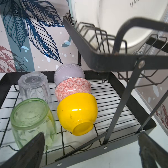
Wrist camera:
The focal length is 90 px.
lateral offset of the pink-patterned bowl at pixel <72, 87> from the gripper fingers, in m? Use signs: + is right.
-0.049
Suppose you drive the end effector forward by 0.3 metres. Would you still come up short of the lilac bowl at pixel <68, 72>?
nope
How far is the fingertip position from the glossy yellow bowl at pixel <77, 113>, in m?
0.121
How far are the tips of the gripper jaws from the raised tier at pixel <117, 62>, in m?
0.074
